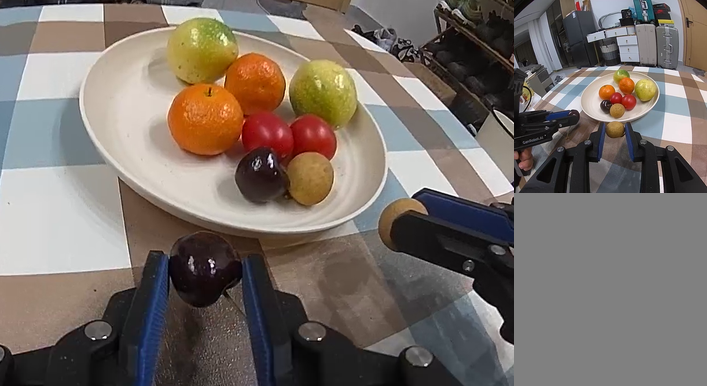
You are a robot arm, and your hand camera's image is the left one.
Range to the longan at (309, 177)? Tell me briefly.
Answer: Around 22.5 centimeters.
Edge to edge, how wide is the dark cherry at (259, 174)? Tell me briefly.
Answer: Roughly 3.2 centimeters.
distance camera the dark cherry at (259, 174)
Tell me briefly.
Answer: Depth: 22.1 centimeters.
